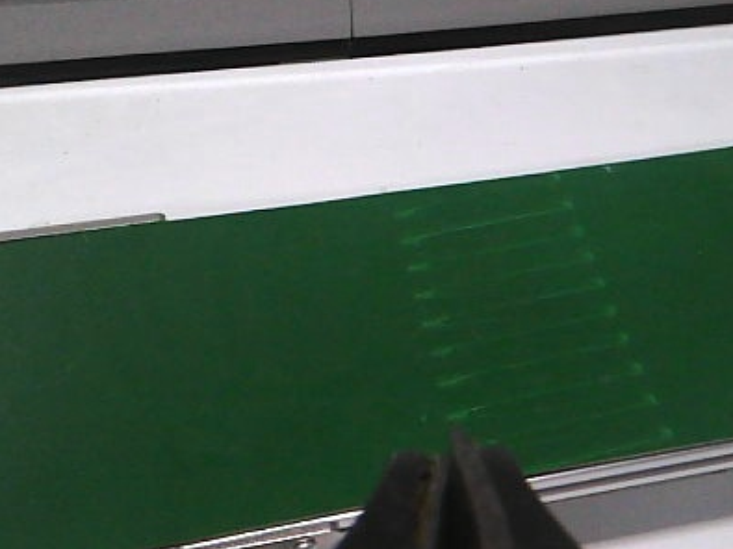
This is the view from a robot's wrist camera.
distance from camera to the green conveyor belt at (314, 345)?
0.359 metres
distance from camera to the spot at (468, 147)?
0.525 metres
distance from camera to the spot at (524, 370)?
0.348 metres
